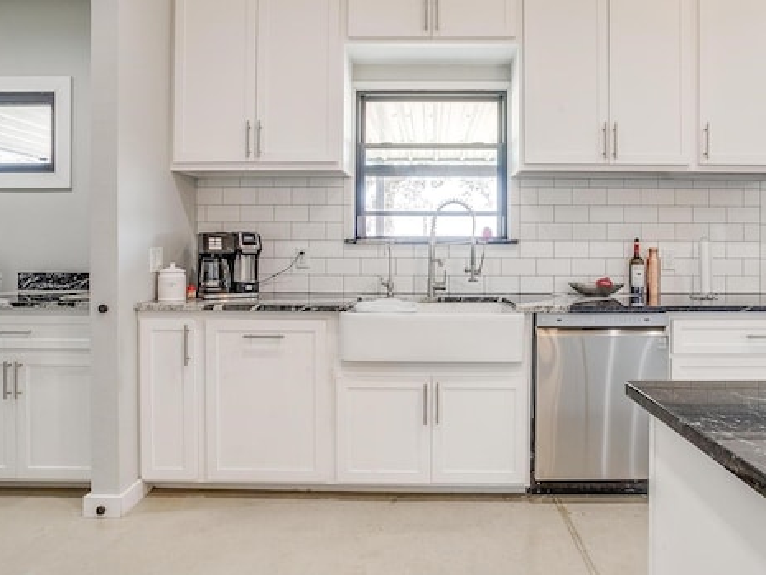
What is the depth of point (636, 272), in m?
2.827
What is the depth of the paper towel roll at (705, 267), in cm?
283.6
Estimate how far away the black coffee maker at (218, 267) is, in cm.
267.0
